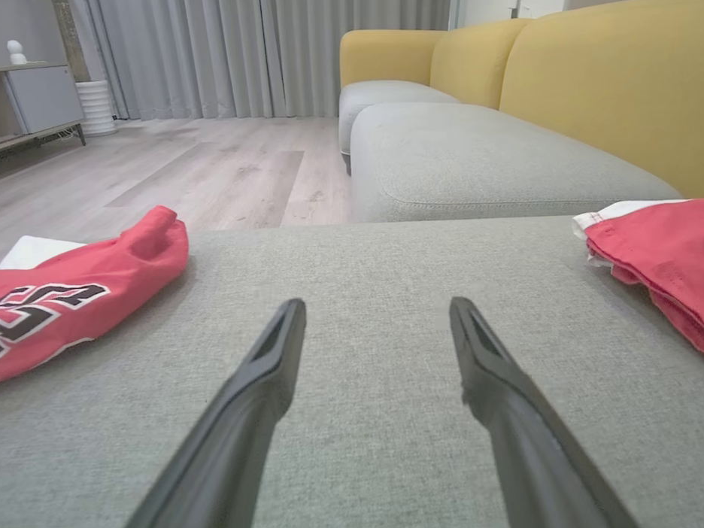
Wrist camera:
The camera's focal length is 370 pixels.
the surface at column 629, row 291 or the surface at column 195, row 168 nearer camera	the surface at column 629, row 291
the surface at column 585, row 427 or the surface at column 25, row 90 nearer camera	the surface at column 585, row 427
the surface at column 669, row 453 or the surface at column 481, row 95 nearer camera	the surface at column 669, row 453
real distance the surface at column 25, row 90 to the surface at column 239, row 137	1.2 meters
depth at the surface at column 239, row 137	2.7 meters
